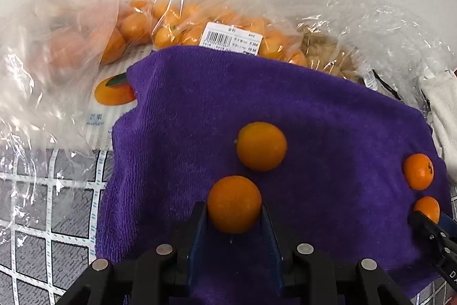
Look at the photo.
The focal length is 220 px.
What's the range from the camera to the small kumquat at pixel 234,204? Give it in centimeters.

Somewhere near 11.2 centimeters.

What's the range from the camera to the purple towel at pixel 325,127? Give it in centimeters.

Somewhere near 19.2 centimeters.

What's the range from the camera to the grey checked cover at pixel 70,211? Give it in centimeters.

Somewhere near 11.3 centimeters.

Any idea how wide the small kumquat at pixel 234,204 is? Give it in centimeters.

I'd estimate 3.0 centimeters.

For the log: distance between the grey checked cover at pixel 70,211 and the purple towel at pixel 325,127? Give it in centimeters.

They're about 22.4 centimeters apart.

